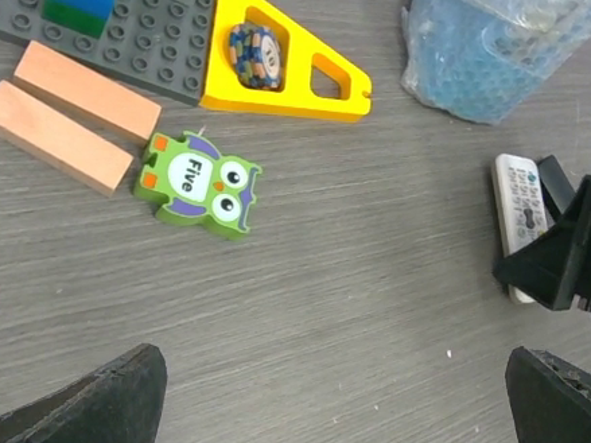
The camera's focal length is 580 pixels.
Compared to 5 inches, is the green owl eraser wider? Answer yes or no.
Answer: No.
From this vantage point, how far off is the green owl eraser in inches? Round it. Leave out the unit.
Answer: 14
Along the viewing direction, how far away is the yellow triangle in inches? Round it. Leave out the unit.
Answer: 16
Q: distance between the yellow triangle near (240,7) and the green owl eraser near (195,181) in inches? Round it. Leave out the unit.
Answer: 5
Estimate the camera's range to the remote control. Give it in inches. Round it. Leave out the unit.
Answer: 20
